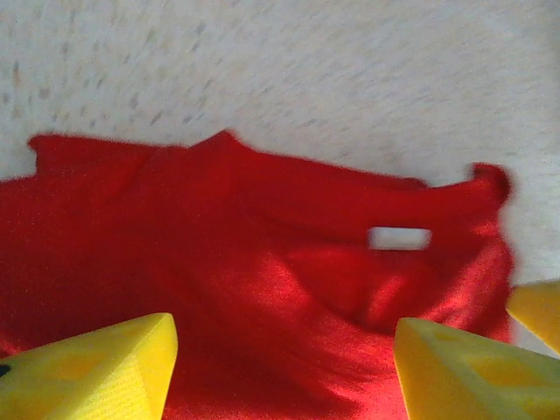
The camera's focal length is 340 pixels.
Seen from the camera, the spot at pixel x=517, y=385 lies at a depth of 64 mm.
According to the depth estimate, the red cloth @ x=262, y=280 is 124 mm from the camera.
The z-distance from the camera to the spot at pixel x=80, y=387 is 59 mm.
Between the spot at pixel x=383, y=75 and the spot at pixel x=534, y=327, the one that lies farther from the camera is the spot at pixel x=383, y=75.
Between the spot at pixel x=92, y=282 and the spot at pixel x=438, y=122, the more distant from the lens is the spot at pixel x=438, y=122.
